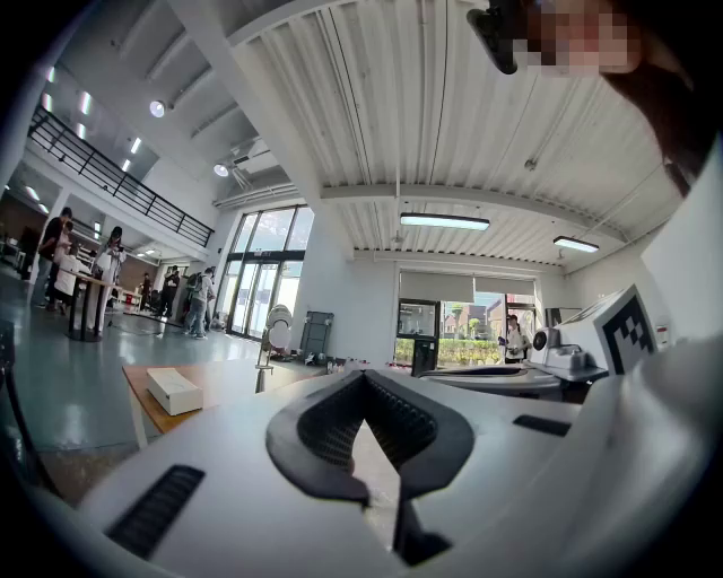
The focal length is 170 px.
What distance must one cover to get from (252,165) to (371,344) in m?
6.161

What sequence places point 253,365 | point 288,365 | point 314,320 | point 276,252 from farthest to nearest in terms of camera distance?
point 276,252 > point 314,320 > point 288,365 > point 253,365

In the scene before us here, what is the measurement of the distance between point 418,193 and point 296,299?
3.389 meters

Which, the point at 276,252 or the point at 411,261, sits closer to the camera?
the point at 411,261

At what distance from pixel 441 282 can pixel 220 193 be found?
831.1 centimetres

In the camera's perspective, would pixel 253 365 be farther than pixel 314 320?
No

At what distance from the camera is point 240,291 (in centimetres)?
471.7

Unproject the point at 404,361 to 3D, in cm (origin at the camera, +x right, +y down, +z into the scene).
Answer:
(90.3, 154.4, 336.1)

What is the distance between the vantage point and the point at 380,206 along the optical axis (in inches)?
93.57

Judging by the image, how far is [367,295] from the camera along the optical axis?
369.1 centimetres

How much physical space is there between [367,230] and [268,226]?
4.014m

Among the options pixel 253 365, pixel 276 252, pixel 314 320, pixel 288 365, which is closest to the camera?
pixel 253 365

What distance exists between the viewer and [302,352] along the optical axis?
3421 millimetres

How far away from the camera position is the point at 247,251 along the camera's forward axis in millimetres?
5009

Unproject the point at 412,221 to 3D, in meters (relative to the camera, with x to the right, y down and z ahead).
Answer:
(0.658, -0.865, 2.072)

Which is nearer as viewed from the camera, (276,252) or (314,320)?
(314,320)

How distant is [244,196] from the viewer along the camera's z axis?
4916 mm

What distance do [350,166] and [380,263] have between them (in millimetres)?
2331

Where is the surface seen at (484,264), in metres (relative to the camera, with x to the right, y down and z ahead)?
(2.732, -0.534, 3.327)

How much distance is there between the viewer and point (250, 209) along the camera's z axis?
527.5cm

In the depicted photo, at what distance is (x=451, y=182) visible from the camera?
5.679ft

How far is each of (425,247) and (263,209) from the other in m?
5.603

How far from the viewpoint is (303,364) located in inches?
121.55
